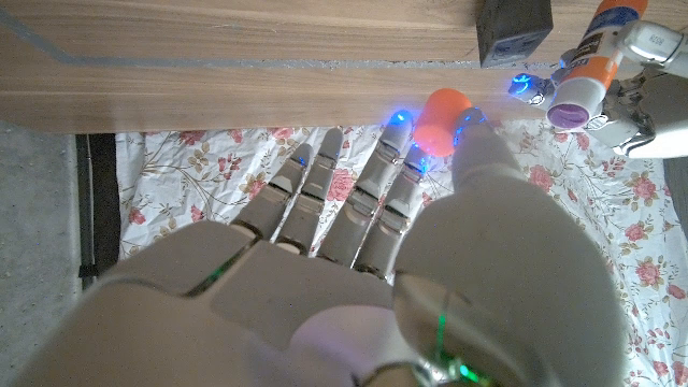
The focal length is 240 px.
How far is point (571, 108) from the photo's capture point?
0.545 feet

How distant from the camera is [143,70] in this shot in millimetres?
324

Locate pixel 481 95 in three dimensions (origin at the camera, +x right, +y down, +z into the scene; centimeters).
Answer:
(28.6, -21.3, 51.9)

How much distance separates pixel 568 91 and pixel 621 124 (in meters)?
0.084

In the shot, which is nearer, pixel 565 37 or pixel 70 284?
pixel 565 37

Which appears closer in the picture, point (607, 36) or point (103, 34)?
point (607, 36)

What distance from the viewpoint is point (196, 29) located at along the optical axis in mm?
266

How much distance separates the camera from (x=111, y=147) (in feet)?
1.745

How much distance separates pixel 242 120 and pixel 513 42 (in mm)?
480

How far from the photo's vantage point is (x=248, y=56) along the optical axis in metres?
0.319

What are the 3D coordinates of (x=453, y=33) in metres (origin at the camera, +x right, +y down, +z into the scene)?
(0.139, -0.205, 0.318)

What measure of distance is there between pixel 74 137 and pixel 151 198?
18.3 cm

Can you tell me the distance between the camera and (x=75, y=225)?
20.47 inches

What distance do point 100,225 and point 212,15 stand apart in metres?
0.540

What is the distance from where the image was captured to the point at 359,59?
351 millimetres

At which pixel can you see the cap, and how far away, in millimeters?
(443,118), 121 millimeters

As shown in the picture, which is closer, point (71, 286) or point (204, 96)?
point (204, 96)

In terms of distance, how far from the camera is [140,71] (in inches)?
12.82
